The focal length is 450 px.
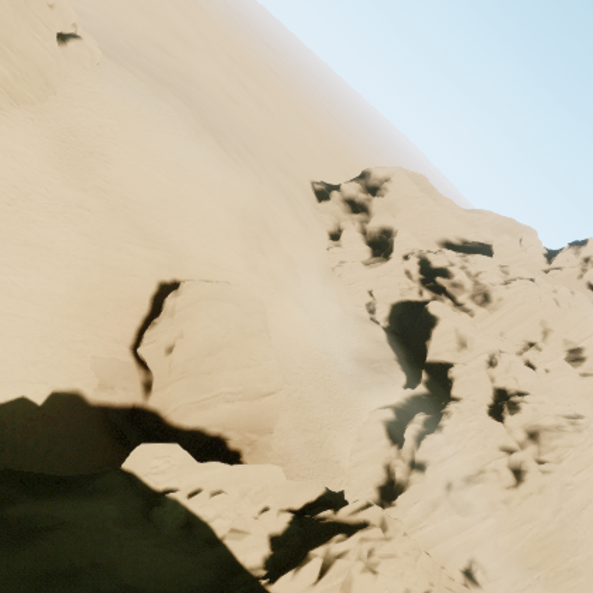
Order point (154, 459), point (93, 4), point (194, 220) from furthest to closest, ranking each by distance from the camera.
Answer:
1. point (93, 4)
2. point (194, 220)
3. point (154, 459)

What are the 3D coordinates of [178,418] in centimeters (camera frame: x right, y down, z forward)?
(-592, 608, 2231)

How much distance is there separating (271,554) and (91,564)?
5182 mm

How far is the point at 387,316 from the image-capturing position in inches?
2218

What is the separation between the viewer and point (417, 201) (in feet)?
250

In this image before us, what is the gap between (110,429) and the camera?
21681mm

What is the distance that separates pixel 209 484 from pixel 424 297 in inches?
1959

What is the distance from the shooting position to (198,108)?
57.0 metres

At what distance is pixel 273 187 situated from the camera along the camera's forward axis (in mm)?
59257

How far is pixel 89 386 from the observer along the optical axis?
21.7 metres

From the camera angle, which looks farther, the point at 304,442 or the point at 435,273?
the point at 435,273

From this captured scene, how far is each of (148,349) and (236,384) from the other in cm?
505

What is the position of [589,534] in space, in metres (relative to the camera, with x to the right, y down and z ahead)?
(20.68, 16.83, 32.67)

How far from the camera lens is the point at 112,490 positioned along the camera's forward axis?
1191cm

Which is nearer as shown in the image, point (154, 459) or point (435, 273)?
point (154, 459)

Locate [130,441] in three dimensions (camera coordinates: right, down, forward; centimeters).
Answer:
(-822, 713, 2199)

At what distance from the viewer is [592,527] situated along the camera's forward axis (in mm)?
34949

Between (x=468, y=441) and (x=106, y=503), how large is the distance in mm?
31143

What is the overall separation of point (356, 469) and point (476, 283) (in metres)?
32.4

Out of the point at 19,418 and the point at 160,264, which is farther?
the point at 160,264

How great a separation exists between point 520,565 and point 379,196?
2337 inches

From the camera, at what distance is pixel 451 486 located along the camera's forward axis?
1287 inches

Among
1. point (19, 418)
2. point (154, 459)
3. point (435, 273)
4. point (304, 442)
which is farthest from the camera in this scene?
point (435, 273)
